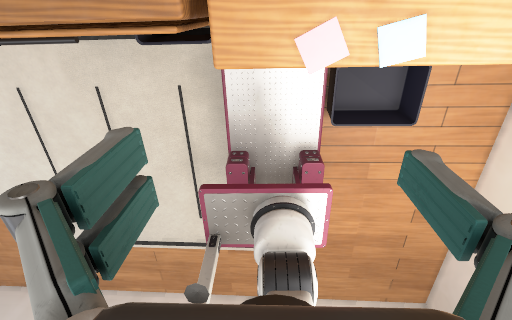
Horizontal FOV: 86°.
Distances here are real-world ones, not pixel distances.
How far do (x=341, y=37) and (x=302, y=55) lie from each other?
0.272 ft

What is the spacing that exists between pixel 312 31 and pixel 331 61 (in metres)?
0.07

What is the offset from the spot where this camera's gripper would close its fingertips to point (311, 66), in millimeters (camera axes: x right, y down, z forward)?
(110, -203, 449)

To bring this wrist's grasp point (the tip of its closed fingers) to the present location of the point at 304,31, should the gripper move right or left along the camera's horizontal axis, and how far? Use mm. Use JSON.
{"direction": "right", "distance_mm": 90}

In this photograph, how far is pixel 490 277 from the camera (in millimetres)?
66

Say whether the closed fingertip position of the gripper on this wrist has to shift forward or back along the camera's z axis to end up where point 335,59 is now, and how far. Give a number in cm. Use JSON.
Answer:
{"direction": "forward", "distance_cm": 43.9}

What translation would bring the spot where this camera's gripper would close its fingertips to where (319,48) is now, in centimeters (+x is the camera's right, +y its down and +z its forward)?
(12.3, -23.3, 43.1)

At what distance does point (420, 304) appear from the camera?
2.51 metres

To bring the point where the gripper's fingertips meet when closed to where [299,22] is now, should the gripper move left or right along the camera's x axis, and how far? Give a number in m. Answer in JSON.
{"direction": "right", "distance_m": 0.079}

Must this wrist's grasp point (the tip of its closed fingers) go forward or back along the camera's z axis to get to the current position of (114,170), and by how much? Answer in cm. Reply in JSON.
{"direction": "back", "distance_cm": 2.7}

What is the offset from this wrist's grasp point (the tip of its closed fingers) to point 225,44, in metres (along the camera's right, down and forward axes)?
(-0.072, -0.247, 0.443)

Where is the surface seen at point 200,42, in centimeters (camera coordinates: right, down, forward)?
(-25.6, -54.2, 126.1)

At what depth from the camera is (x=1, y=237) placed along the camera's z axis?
2.46 metres

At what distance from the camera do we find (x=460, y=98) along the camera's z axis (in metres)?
1.61

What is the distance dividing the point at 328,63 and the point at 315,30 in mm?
71

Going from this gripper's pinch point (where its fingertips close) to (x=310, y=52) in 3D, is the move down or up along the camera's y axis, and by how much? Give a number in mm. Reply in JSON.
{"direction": "up", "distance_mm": 227}

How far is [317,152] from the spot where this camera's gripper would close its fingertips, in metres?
1.45

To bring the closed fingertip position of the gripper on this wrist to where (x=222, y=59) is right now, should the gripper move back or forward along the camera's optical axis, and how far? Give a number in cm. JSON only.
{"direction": "forward", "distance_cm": 45.8}

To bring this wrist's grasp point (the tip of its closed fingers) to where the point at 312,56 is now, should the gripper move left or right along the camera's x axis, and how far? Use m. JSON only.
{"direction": "right", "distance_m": 0.110}

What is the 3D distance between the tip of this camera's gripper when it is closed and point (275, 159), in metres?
1.49
